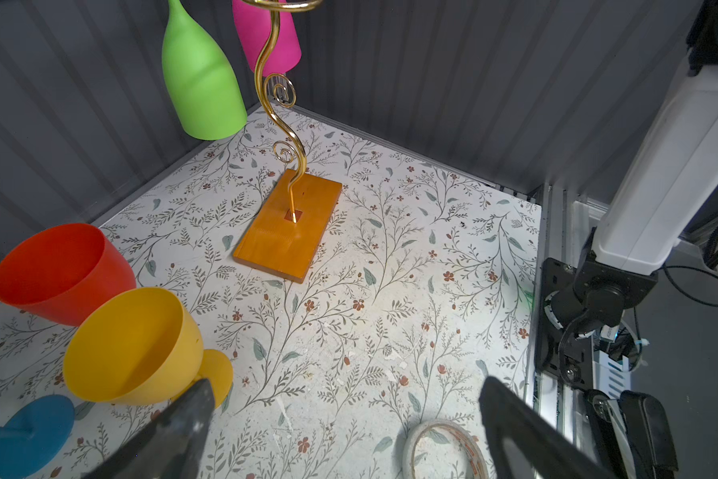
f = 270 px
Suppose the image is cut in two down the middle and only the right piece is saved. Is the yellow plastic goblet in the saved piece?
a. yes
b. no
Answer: b. no
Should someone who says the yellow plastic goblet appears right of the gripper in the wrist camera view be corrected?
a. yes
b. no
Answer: a. yes
